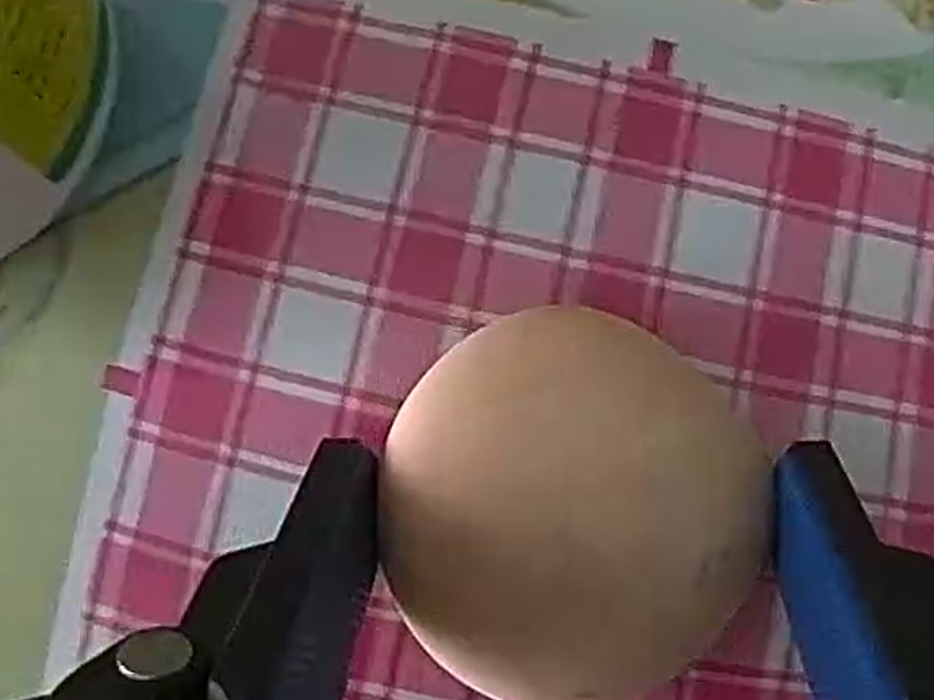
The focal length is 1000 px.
Operator: How wide is the beige soft ball at pixel (576, 511), so I know how far to open the claw? Tell me briefly.
Robot: Roughly 47 mm.
